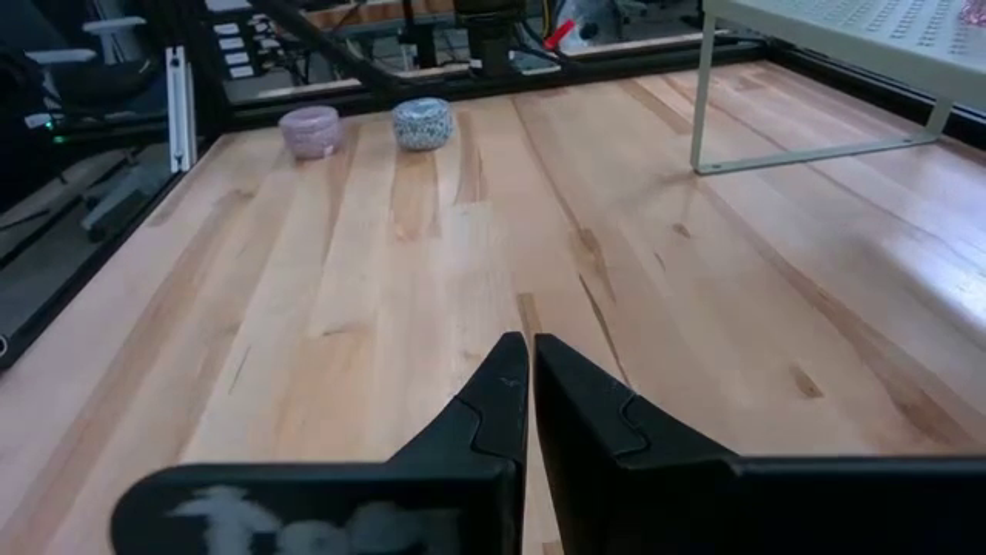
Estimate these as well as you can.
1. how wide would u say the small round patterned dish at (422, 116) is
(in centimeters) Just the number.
5.8
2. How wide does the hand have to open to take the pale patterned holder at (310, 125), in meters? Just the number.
0.059
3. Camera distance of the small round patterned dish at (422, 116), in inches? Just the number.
19.8
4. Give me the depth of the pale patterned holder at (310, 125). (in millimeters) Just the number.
517
